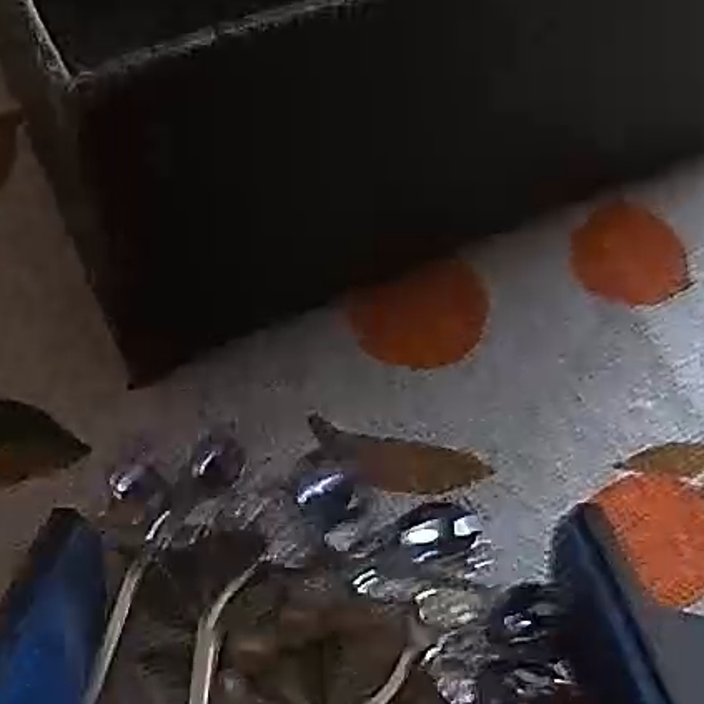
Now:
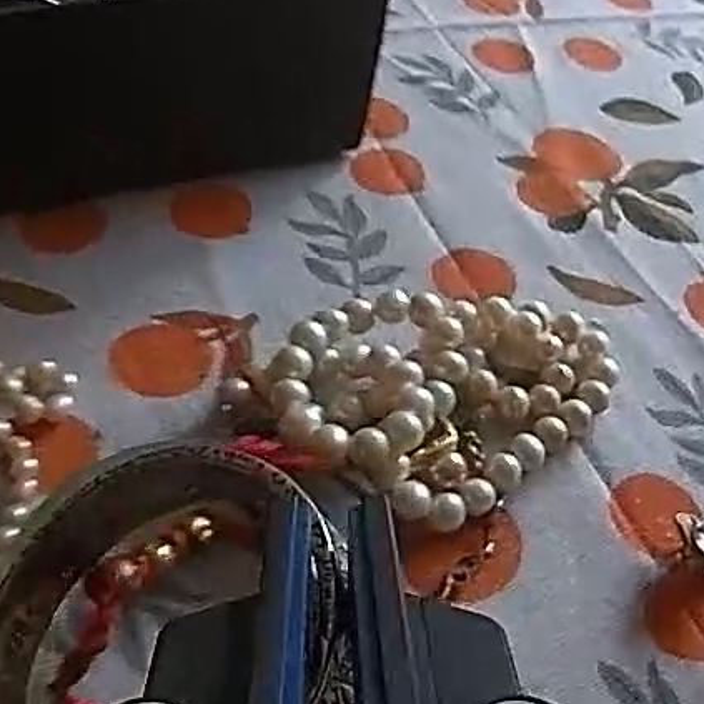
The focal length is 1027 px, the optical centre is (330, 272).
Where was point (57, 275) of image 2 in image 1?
[443, 412]
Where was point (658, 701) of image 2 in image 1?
out of view
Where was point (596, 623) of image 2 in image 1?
out of view
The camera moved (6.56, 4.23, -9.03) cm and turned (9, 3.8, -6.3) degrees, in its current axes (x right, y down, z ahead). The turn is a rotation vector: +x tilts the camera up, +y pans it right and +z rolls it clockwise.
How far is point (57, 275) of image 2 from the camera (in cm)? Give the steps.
Same point in image 1: (443, 412)
Lens distortion: too large to triangulate
Estimated depth ~ 22.9 cm
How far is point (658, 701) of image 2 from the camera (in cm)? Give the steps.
Same point in image 1: out of view, so can't triangulate
Estimated depth ~ 17.0 cm
